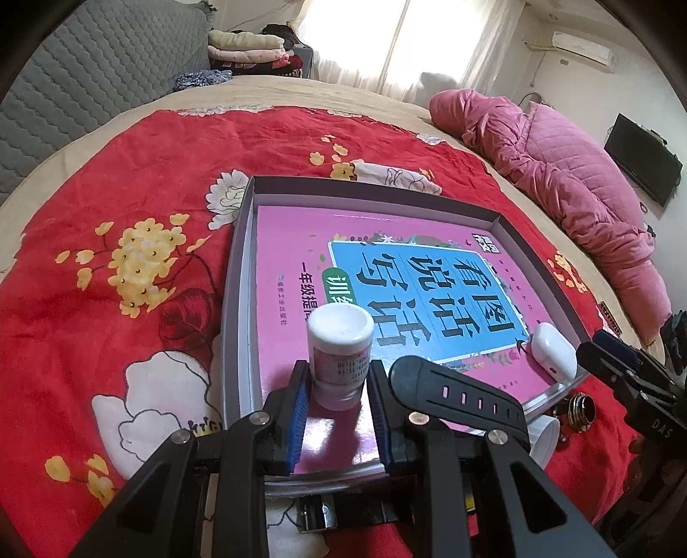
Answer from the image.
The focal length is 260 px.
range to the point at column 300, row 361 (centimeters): 11.6
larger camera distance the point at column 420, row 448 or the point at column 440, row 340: point at column 440, row 340
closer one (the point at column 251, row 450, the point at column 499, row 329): point at column 251, row 450
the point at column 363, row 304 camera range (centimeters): 17.3
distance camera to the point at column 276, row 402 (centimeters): 8.8
